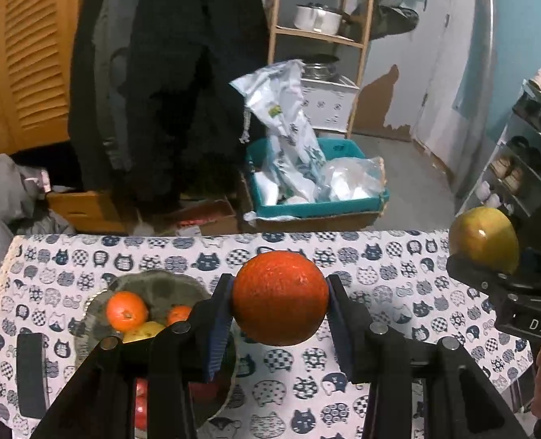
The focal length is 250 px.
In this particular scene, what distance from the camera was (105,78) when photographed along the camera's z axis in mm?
378

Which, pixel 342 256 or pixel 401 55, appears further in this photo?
pixel 401 55

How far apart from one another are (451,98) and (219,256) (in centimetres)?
183.9

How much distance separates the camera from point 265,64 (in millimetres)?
622

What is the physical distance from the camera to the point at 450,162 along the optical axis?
1429mm

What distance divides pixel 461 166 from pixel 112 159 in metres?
1.731

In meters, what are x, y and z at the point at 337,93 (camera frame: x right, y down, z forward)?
(0.202, -0.383, 0.671)

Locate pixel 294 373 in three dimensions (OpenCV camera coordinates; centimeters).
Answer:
(2.9, 20.1, 28.1)

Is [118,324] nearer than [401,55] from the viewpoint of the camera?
Yes

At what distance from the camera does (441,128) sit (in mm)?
1426

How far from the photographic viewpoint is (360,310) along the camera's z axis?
0.084m

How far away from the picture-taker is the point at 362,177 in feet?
2.004

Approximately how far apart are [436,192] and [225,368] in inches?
59.82

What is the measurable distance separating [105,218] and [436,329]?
0.990 metres

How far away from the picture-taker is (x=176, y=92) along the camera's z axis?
17.08 inches

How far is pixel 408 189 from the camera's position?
4.140ft

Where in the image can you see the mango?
[484, 240]

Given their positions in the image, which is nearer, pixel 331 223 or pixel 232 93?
pixel 232 93
